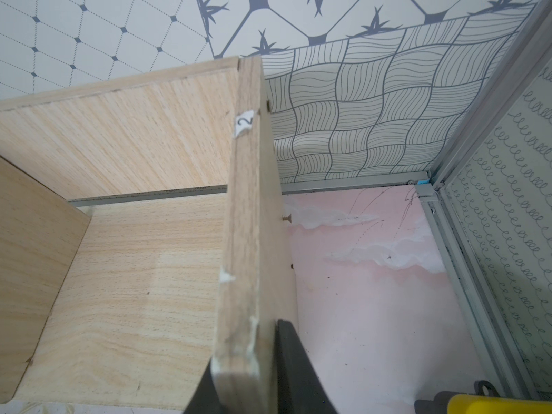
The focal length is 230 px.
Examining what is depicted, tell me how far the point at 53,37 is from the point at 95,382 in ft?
1.26

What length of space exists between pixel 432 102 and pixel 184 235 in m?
0.41

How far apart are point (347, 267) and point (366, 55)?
1.002 feet

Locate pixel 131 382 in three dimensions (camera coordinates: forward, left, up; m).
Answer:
(0.157, 0.103, -0.116)

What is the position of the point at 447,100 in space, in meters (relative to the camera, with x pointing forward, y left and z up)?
(0.383, -0.264, 0.154)

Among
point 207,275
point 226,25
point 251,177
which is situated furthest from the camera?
point 226,25

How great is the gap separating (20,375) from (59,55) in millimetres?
359

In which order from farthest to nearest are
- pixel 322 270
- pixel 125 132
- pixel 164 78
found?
pixel 322 270
pixel 125 132
pixel 164 78

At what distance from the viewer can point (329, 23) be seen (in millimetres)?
286

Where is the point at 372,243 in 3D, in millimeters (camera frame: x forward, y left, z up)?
(438, -172, -60)

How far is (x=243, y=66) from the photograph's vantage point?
115 millimetres

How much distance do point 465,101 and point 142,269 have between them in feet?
1.64

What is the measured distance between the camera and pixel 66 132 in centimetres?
14.0

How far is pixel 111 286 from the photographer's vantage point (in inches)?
7.58

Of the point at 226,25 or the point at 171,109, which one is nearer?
the point at 171,109

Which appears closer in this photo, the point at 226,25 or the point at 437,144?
the point at 226,25

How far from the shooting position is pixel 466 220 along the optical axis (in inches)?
18.57

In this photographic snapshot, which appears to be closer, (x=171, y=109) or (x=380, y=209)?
(x=171, y=109)

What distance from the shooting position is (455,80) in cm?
35.8

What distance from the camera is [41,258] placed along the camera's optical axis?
179 mm

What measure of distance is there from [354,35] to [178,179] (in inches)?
10.94

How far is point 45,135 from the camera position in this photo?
0.464 ft

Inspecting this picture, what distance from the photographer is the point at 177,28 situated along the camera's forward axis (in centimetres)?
27.8
